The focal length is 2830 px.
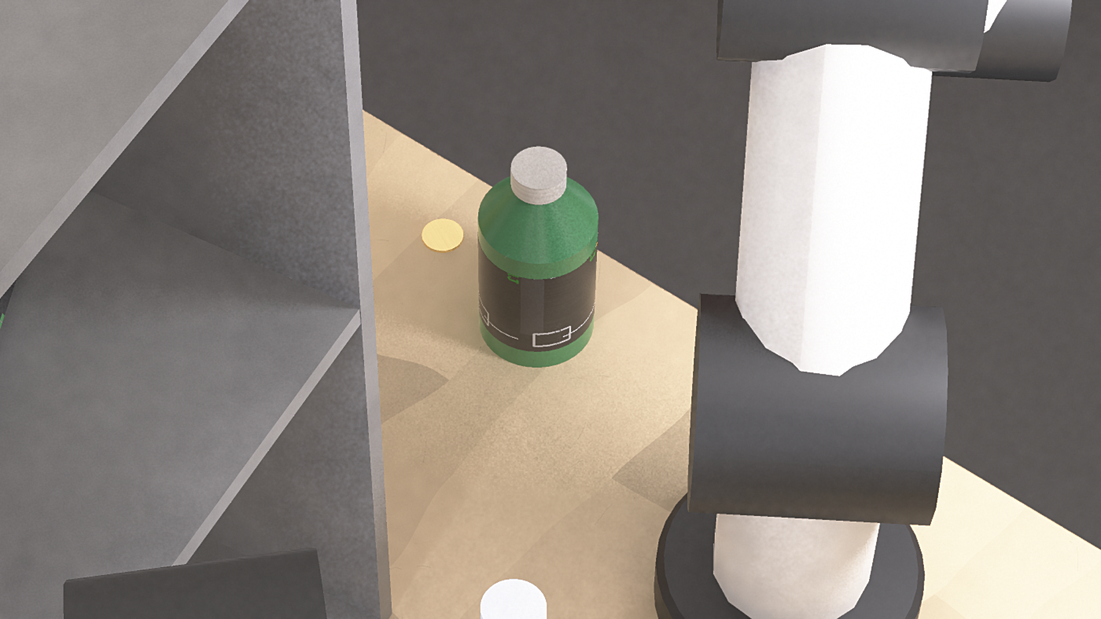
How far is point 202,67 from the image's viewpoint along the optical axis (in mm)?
1199

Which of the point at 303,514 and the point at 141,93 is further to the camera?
the point at 303,514

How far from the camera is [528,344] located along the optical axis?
1585 mm

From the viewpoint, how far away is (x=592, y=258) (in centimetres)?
155.5

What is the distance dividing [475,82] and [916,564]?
1240 millimetres

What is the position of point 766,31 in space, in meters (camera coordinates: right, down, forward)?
(0.096, -0.124, 1.261)

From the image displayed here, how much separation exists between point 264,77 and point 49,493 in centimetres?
20.2

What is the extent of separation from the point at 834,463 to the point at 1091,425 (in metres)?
1.135

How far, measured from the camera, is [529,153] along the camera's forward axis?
1.521 meters

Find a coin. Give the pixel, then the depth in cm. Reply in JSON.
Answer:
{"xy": [442, 236], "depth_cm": 165.7}

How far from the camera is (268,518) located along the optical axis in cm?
146.5

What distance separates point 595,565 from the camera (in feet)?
4.990

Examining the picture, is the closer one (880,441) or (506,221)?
(880,441)

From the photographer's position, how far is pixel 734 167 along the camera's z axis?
2.584m

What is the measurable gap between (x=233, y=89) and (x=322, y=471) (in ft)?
0.878

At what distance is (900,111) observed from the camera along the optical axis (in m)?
1.286

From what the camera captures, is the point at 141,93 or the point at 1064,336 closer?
the point at 141,93

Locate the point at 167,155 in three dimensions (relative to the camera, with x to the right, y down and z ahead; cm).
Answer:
(-17.1, -6.9, 126.3)
